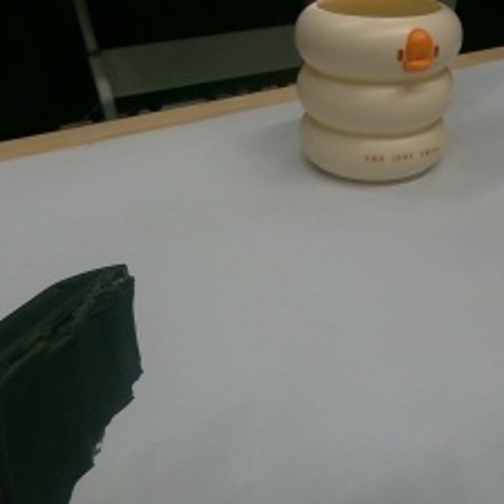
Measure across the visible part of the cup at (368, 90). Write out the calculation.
True span: about 9.4 cm
Endpoints: (299, 90), (451, 90)
Apparent span = 451 - 299 = 152 px
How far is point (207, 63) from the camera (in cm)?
170.8
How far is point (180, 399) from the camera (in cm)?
18.4
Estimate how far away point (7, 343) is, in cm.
6.2
